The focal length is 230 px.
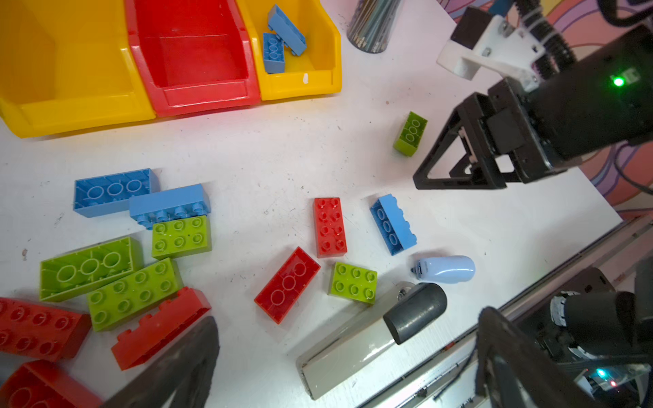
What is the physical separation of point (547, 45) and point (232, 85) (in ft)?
0.999

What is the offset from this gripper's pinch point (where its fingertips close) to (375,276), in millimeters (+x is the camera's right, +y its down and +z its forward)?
(52, 27, 154)

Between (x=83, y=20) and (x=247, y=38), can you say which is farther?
(x=83, y=20)

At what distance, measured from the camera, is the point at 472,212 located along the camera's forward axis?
0.336 metres

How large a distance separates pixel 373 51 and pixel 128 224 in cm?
45.9

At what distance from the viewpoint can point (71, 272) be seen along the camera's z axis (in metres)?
0.200

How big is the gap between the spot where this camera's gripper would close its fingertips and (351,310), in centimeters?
16.7

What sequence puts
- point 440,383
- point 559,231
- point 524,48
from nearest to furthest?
point 524,48 < point 440,383 < point 559,231

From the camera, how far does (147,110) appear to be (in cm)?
25.6

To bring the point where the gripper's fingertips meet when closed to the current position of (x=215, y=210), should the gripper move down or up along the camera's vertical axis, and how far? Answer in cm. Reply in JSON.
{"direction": "up", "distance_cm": 3.9}

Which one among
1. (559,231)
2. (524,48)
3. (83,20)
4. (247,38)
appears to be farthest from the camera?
(559,231)

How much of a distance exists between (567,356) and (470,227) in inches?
6.37

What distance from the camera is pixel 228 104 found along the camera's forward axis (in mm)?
290

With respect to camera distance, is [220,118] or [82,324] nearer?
[82,324]

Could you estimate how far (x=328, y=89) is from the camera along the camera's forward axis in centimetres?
33.2

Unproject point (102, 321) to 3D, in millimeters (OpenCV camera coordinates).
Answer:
(-182, 92, 184)

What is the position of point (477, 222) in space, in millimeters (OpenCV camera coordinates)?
(215, 31, 330)

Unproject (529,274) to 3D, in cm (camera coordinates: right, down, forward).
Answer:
(27.5, 9.5, 31.3)

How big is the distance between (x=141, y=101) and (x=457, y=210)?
0.418 m

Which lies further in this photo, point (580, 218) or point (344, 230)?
point (580, 218)

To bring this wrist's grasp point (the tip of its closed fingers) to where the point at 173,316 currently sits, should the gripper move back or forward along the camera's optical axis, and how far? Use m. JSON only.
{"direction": "forward", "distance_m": 0.095}

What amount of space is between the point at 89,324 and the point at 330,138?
313 mm

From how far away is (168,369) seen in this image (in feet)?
0.205

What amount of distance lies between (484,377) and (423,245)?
0.235 meters

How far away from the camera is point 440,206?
32.9 cm

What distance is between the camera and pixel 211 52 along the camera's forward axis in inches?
13.89

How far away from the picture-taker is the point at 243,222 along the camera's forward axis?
0.263 meters
